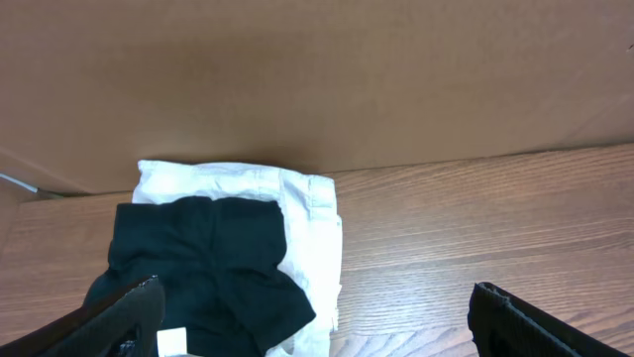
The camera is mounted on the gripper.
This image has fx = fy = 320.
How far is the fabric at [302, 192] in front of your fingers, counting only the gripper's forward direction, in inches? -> 12.0in
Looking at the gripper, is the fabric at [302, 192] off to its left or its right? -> left
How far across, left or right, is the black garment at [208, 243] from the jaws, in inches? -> 5.0in left
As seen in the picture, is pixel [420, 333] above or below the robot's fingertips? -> below
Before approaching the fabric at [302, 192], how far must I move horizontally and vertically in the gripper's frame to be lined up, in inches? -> 0.8in left and 5.2in down
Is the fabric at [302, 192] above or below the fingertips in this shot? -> above
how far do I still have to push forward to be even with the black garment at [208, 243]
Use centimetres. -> 22.8cm
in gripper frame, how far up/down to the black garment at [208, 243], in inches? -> 6.2in down
